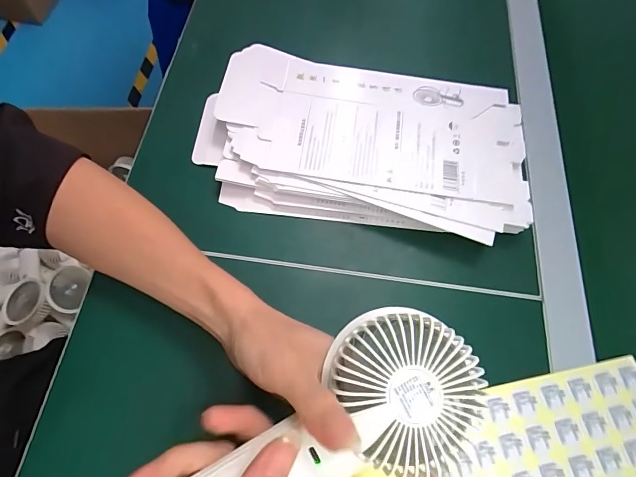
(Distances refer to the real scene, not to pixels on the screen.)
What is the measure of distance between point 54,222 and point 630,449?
48.5 cm

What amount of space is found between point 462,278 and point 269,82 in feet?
0.889

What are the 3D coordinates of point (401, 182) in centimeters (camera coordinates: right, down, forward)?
(7.6, -5.2, 34.2)

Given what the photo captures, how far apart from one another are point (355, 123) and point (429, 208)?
0.356 feet

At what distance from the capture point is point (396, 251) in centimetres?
35.2

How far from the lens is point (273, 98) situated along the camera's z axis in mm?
382

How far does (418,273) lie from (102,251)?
267 millimetres

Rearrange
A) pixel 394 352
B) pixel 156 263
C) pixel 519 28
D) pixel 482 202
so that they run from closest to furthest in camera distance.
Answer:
pixel 394 352 → pixel 156 263 → pixel 482 202 → pixel 519 28

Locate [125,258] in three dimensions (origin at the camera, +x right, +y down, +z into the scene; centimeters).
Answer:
(-14.9, 1.5, 29.1)

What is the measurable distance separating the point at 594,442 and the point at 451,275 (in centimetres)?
16.6

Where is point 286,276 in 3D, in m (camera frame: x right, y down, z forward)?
(-0.030, 0.035, 0.350)

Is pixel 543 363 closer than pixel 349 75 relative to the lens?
Yes

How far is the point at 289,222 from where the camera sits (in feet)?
1.180

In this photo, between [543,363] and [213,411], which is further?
[543,363]

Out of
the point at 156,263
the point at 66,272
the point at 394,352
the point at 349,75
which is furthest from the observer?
the point at 66,272

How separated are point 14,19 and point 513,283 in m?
1.938

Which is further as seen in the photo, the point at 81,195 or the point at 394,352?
the point at 81,195

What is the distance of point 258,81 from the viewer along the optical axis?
38.6 centimetres

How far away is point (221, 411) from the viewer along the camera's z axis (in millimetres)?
205

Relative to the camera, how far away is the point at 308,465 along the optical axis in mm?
188

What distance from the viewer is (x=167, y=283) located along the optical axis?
28.1 cm

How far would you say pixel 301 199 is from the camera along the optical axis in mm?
352

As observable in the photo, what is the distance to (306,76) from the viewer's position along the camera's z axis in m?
0.386
